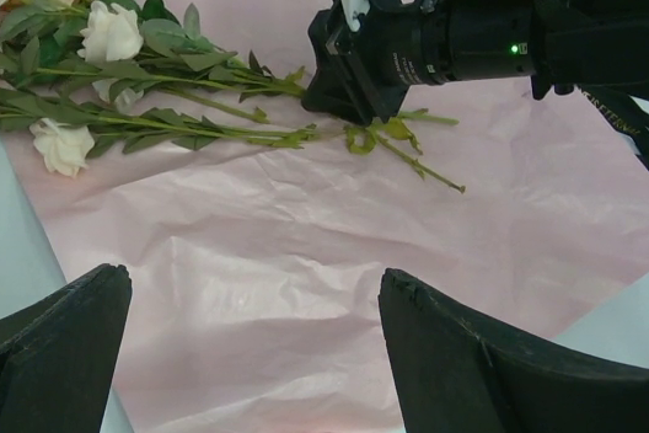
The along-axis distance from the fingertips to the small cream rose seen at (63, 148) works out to 0.177 m.
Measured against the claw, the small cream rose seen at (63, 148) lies left.
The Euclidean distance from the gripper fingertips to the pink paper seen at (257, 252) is 0.224 m.
